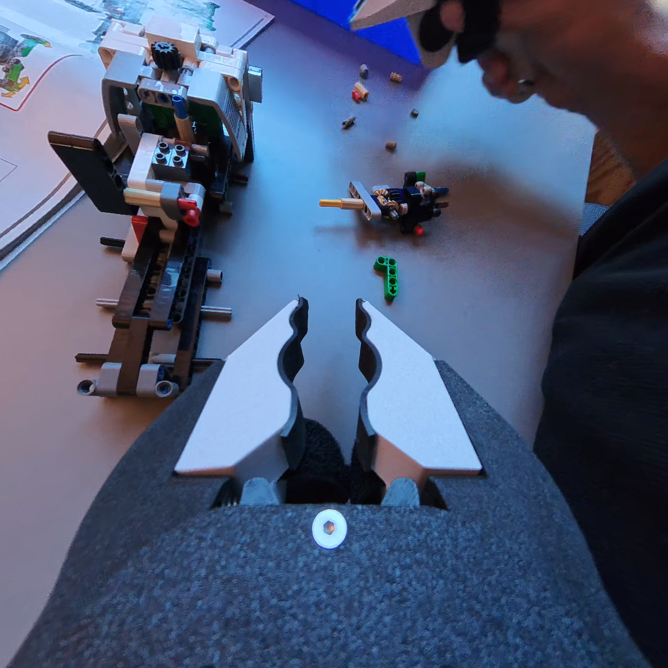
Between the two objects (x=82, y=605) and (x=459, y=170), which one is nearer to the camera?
(x=82, y=605)

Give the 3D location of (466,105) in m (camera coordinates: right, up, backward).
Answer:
(0.147, 0.253, -0.311)

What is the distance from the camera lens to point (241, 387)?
0.084m

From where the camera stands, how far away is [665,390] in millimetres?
137

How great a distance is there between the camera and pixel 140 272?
0.477 ft

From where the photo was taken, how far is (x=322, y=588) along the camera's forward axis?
43 mm

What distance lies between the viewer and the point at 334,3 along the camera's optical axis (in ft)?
0.996

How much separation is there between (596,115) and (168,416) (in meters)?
0.357

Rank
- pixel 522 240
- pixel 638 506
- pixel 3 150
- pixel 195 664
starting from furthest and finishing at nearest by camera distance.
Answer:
pixel 522 240, pixel 3 150, pixel 638 506, pixel 195 664

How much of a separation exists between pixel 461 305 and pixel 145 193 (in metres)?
0.206

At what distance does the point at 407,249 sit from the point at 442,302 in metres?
0.050

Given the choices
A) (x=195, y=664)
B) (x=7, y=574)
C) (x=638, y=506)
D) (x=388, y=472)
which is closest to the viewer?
(x=195, y=664)

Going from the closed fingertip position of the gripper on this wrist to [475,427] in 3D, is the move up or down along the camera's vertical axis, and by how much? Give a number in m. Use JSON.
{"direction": "down", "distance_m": 0.039}

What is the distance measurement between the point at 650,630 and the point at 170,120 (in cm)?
34.5

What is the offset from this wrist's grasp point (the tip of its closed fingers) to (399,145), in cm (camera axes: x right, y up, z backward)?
(6.1, 16.2, -11.0)

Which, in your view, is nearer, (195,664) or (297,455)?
(195,664)

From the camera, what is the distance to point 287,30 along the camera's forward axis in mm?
296

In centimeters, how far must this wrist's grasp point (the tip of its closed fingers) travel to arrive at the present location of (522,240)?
20.4

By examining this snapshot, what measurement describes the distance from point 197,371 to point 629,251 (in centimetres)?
29.3

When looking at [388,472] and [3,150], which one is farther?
[3,150]

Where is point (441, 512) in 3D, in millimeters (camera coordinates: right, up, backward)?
(20, -33, -52)

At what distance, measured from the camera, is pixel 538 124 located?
327 millimetres

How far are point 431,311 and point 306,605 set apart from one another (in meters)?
0.186

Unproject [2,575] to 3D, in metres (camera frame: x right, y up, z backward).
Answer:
(-0.135, -0.098, -0.114)

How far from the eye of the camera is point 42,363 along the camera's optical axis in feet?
0.470

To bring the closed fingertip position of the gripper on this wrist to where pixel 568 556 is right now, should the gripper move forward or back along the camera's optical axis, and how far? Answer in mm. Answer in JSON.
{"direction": "back", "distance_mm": 103}

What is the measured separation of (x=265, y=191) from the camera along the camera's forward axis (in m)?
0.212
